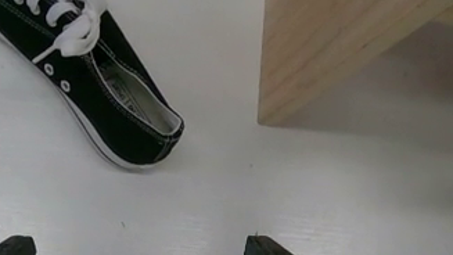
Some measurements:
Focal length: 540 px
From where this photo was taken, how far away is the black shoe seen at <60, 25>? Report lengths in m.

roughly 0.368 m

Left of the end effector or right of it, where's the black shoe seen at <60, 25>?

left

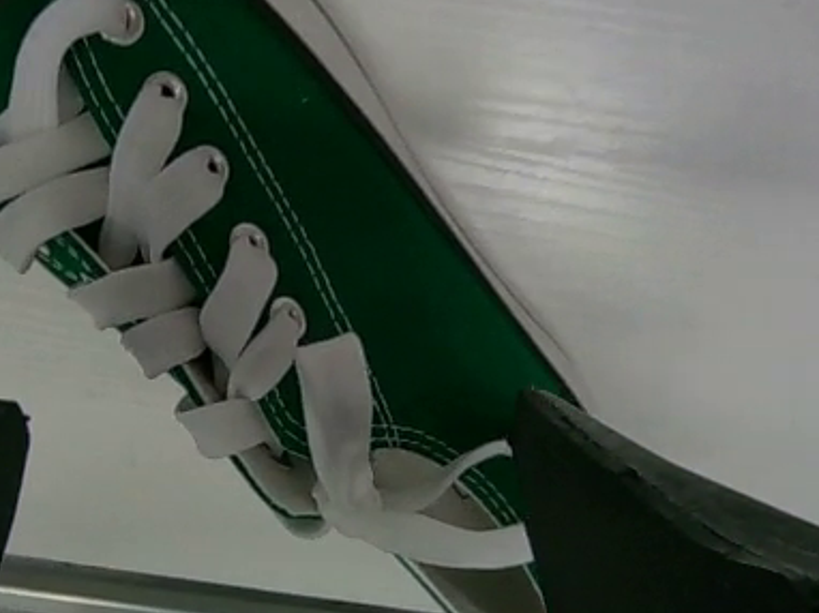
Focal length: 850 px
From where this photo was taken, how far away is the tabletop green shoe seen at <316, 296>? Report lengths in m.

roughly 0.179 m

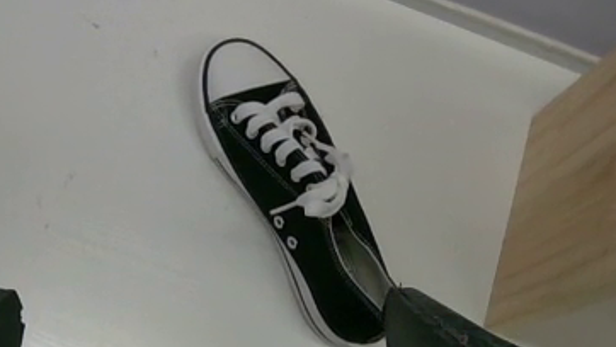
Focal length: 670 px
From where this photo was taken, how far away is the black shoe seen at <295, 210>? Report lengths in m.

roughly 0.451 m

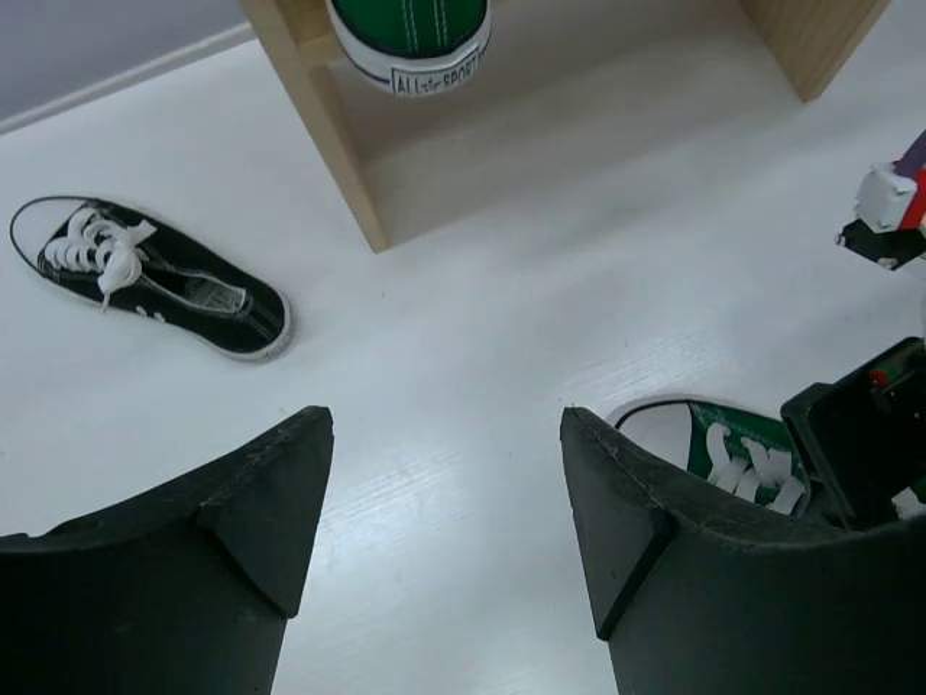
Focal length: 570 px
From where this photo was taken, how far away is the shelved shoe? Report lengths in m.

roughly 0.217 m

